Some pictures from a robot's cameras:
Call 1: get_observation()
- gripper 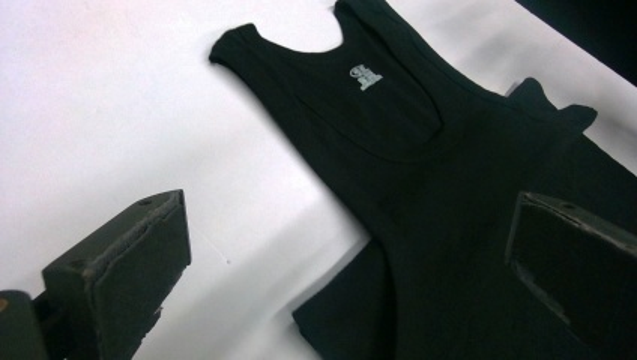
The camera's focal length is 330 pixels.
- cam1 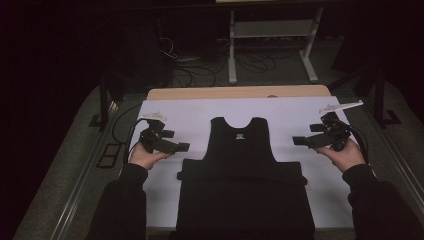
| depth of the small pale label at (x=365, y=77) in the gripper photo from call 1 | 28.8 cm. |
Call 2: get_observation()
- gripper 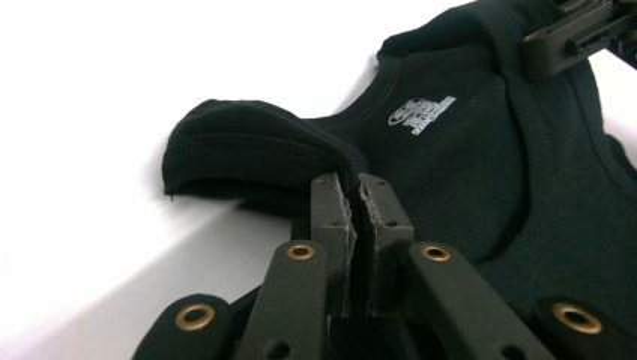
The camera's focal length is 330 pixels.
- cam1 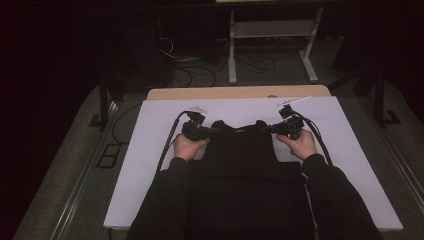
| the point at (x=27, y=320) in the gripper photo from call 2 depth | 10.5 cm. |
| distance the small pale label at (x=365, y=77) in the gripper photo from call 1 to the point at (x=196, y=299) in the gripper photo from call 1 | 22.2 cm. |
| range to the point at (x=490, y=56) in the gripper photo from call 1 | 39.1 cm. |
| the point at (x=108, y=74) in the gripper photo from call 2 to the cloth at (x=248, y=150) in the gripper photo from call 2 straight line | 10.7 cm. |
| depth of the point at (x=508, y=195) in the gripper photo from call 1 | 26.4 cm. |
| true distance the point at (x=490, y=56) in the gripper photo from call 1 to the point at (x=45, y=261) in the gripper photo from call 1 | 45.3 cm. |
